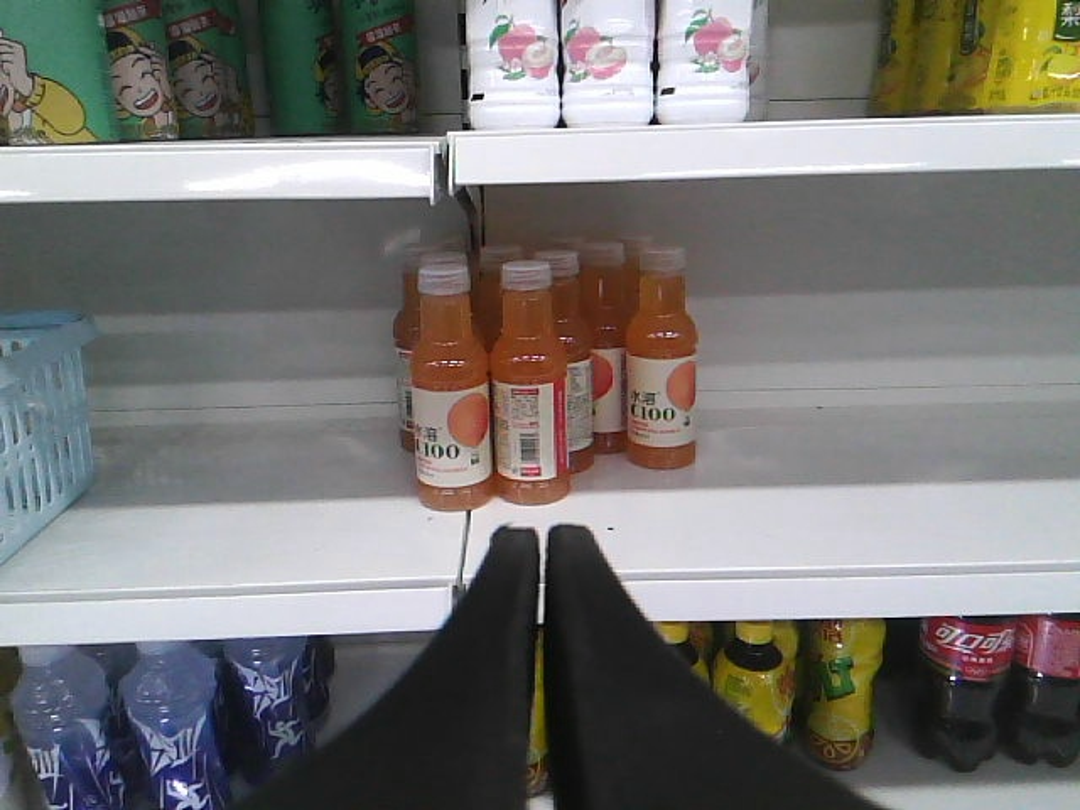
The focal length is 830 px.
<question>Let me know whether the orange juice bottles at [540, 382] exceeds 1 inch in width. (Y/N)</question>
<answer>Y.</answer>
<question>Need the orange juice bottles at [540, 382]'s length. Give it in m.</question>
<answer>0.198</answer>
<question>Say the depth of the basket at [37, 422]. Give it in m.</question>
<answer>0.639</answer>
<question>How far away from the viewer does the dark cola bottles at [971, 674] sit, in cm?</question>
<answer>75.1</answer>
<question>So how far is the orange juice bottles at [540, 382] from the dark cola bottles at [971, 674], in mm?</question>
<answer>475</answer>
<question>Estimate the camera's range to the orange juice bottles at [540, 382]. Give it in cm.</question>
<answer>65.5</answer>
